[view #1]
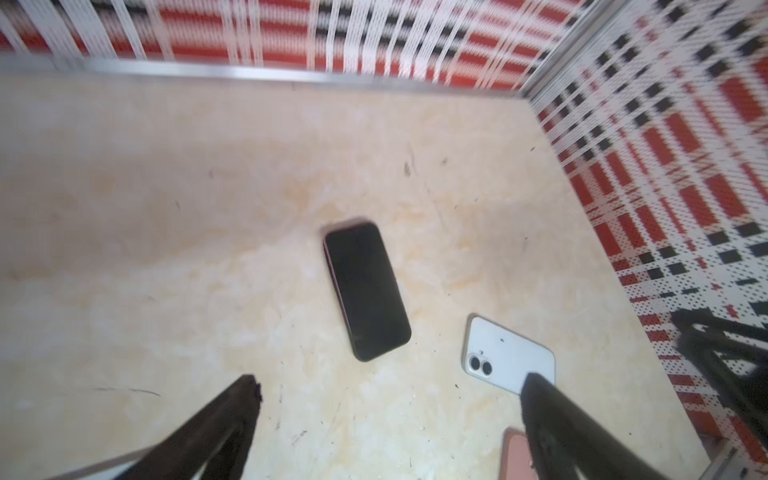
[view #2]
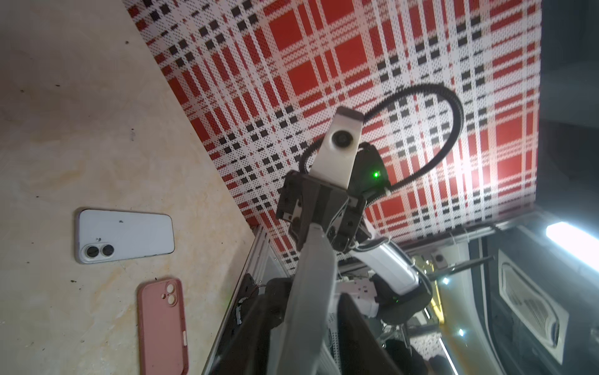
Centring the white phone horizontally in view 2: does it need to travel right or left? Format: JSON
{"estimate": "right"}

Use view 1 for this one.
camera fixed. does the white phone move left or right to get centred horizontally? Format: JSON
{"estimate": "left"}

